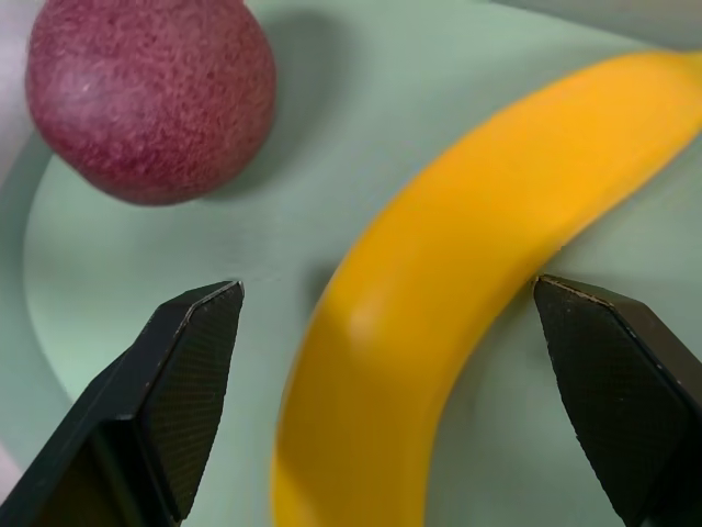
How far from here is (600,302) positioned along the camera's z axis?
0.246 feet

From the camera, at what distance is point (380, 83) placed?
0.434 ft

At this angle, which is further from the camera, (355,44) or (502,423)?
(355,44)

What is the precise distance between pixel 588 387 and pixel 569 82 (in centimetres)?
6.6

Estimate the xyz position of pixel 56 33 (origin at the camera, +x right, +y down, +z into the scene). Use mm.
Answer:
(-69, -55, 101)

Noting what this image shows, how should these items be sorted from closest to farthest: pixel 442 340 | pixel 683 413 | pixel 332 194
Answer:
pixel 683 413 < pixel 442 340 < pixel 332 194

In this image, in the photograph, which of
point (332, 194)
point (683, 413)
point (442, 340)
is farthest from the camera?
point (332, 194)

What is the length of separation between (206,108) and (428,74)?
0.216 ft

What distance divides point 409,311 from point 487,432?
3.7 cm

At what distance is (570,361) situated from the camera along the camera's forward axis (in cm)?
8.4

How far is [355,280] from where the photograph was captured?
0.295 ft

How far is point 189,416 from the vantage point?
7.0 cm

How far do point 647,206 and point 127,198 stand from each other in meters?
0.132

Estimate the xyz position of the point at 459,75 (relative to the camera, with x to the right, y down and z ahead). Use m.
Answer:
(0.033, -0.055, 0.125)

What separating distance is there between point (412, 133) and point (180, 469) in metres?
0.102

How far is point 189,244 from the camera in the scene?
138 millimetres

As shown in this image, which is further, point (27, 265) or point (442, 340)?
point (27, 265)

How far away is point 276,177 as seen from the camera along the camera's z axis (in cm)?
13.5

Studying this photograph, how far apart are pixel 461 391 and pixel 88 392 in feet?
0.253

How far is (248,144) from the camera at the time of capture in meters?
0.118

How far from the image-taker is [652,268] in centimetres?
10.0

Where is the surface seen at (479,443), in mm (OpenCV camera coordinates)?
(31, 41, 98)

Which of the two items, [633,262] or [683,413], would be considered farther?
[633,262]
